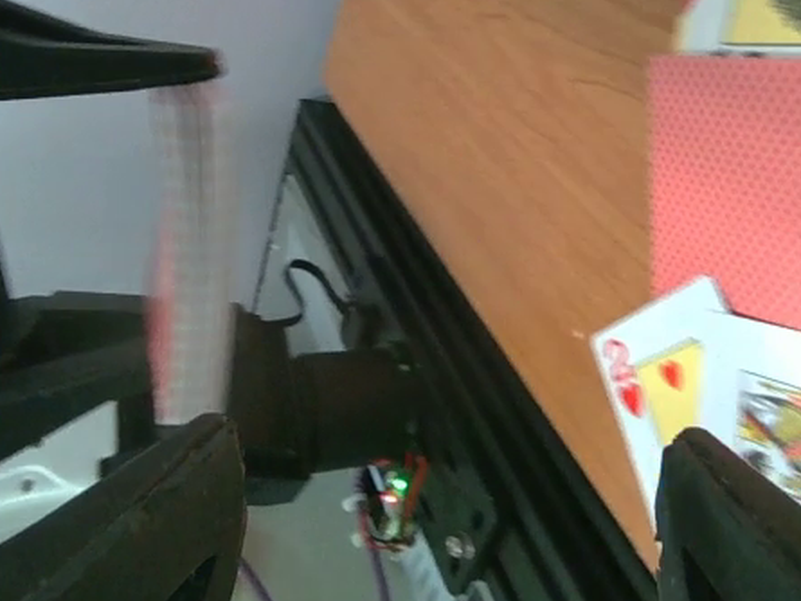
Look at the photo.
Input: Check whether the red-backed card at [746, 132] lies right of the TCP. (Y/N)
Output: Y
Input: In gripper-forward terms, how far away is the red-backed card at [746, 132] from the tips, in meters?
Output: 0.118
